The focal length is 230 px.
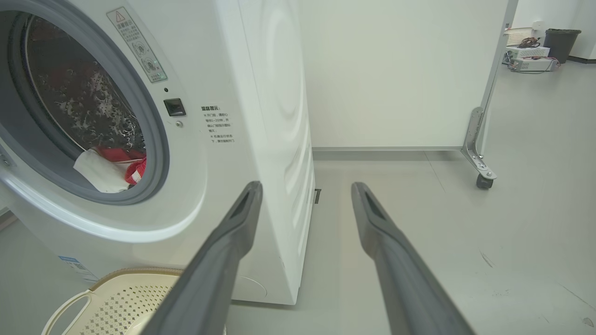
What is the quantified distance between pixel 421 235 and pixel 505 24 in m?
0.68

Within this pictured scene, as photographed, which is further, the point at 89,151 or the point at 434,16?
the point at 434,16

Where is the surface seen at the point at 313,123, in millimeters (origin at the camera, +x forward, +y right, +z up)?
(921, 72, 240)

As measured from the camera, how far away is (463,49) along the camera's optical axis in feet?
2.31

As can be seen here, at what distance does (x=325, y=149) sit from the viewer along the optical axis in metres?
0.98

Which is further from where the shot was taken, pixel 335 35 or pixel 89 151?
pixel 335 35

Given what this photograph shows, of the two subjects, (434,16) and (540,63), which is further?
(540,63)

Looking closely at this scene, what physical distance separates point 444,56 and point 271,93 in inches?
27.36

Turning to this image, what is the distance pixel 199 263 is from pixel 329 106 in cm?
88.0

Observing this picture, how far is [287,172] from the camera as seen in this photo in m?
0.45

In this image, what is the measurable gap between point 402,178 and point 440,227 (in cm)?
25.9

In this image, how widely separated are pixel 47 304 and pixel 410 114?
4.218 ft

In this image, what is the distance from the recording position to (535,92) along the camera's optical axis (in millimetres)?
1509

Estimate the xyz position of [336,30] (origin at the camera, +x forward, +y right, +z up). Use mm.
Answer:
(730, 134, 493)

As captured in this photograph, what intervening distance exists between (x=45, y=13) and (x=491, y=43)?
1028 mm

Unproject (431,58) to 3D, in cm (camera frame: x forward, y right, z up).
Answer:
(73.1, 44.8, 40.7)

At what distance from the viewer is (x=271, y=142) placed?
0.35 meters

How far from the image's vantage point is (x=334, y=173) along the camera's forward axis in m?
0.98

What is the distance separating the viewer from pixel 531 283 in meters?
0.51

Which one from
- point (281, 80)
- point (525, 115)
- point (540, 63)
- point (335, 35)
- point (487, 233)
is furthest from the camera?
point (540, 63)

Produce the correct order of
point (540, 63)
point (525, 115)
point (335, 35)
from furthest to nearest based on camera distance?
point (540, 63)
point (525, 115)
point (335, 35)

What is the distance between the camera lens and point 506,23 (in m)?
0.64

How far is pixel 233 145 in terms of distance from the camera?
0.28 meters
